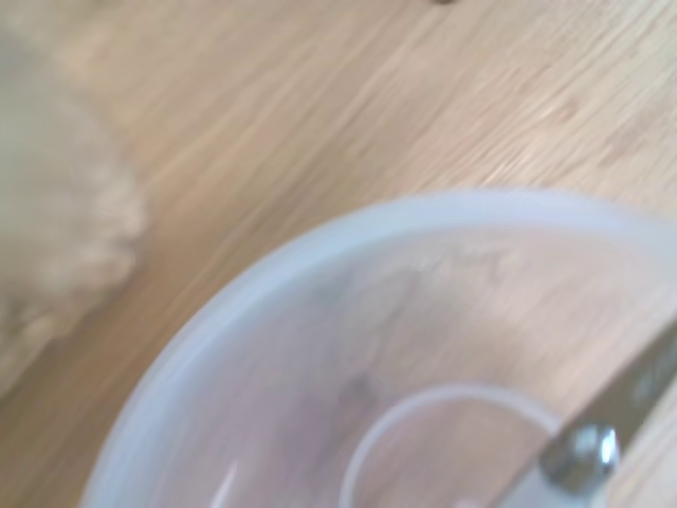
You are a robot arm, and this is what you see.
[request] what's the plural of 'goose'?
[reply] geese
[request] From the camera's point of view, is the surface at (x=529, y=305) more than 14 centimetres away?
[reply] yep
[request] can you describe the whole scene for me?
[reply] it's a blurry close-up looking down at a light wood-grain surface with a see-through, whitish round container on it. a fuzzy beige shape sits at the left edge, and a shiny metallic part angles in from the lower right.
[request] Is the surface at (x=454, y=144) at less than 10 centimetres from the camera?
[reply] nope
[request] Estimate how far from the lens the bowl at pixel (x=349, y=350) is. Use centimeters. Number only.
[reply] 20.1
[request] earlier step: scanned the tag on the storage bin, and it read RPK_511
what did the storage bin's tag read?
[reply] RPK_511
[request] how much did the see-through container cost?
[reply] i can't tell its price from a photo.
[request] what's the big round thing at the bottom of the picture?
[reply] a translucent whitish bowl
